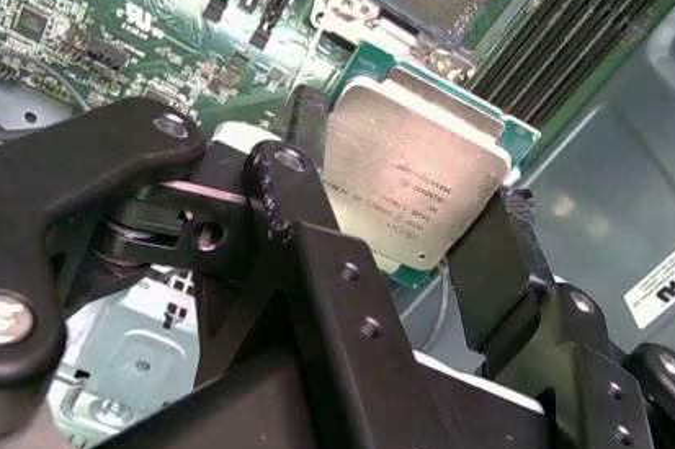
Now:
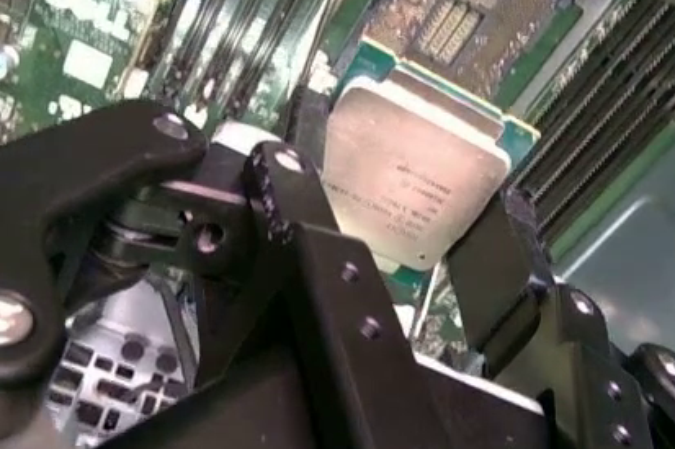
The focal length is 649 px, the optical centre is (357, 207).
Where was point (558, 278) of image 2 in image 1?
[529, 177]
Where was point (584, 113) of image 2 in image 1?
[552, 31]
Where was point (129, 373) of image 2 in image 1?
hidden
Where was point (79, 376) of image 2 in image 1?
hidden
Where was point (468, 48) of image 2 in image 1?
out of view
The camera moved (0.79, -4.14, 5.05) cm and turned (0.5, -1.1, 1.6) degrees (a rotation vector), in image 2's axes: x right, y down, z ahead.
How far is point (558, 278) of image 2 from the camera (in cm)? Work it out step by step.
Same point in image 1: (529, 177)
Lens distortion: small
With the camera's turn undone = (529, 177) rotated by (-0.5, 1.1, -1.6) degrees = (541, 178)
Shift in y = 178 − 278 = -100 px
Pixels from centre = 178 − 207 = -29 px
Depth = (focal length × move down − pixels from centre × move ahead) / shift = (649 × (-4.14) − (-29) × 5.05) / (-100) = (-2686.86 − (-146.45)) / (-100) = -2540.41 / (-100) = 25.4 cm
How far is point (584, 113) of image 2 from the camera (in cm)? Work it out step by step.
Same point in image 1: (552, 31)
Lens distortion: small
With the camera's turn undone = (552, 31) rotated by (-0.5, 1.1, -1.6) degrees = (560, 30)
Shift in y = 30 − 113 = -83 px
Pixels from centre = 30 − 207 = -177 px
Depth = (focal length × move down − pixels from centre × move ahead) / shift = (649 × (-4.14) − (-177) × 5.05) / (-83) = (-2686.86 − (-893.85)) / (-83) = -1793.01 / (-83) = 21.6 cm
